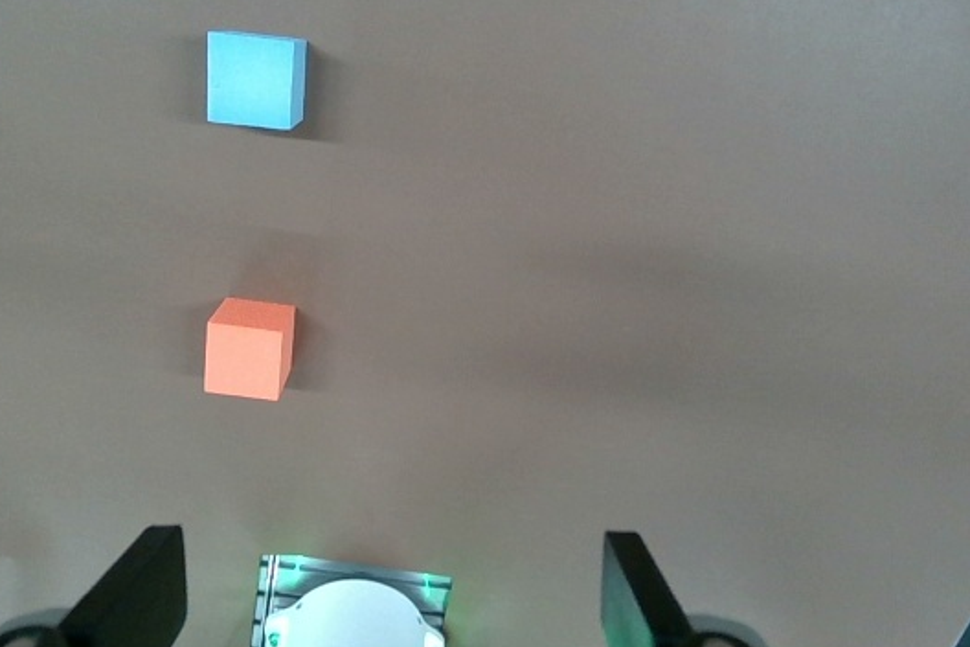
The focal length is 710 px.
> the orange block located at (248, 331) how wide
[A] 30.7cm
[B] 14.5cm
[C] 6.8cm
[C]
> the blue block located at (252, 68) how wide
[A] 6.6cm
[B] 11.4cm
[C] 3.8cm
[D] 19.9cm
[A]
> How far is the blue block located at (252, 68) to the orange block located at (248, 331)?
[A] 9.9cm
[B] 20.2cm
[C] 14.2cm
[B]
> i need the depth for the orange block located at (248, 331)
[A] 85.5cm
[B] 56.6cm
[B]
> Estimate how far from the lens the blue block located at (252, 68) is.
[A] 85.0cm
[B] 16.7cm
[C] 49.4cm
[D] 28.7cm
[C]
